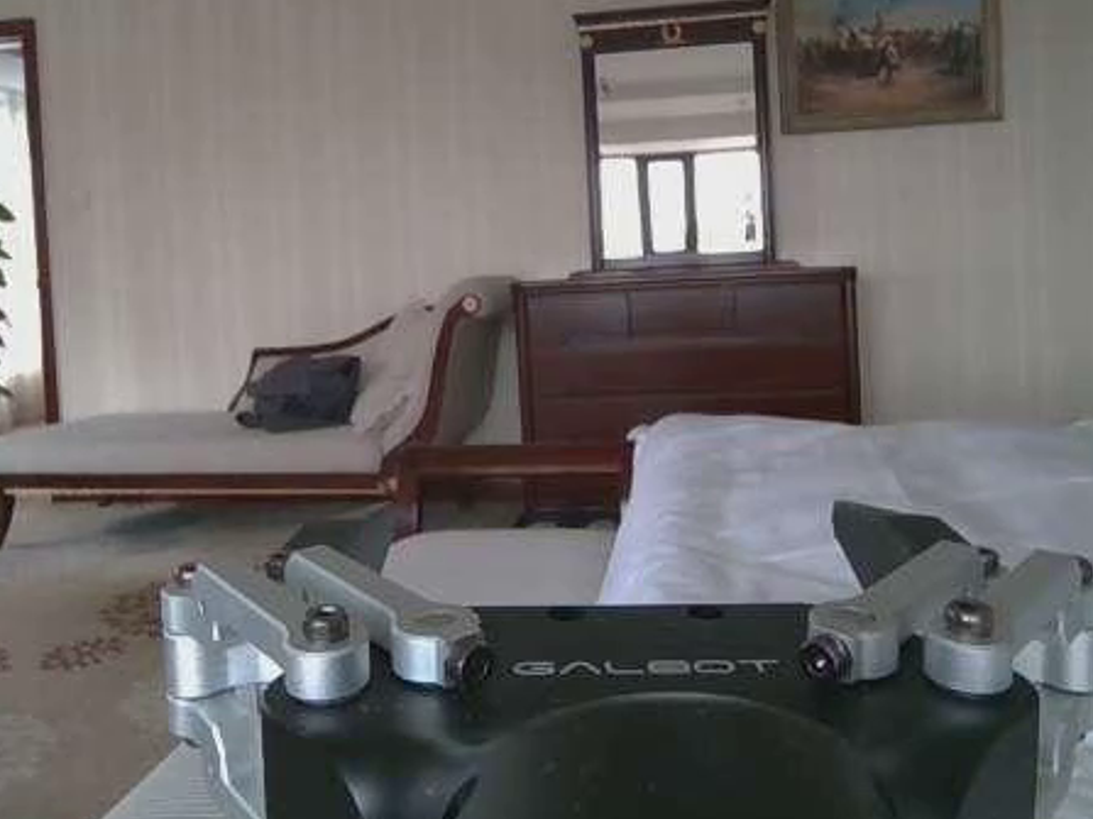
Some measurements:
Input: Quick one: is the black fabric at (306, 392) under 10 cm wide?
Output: no
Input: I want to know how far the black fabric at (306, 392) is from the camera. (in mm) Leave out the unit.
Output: 3375
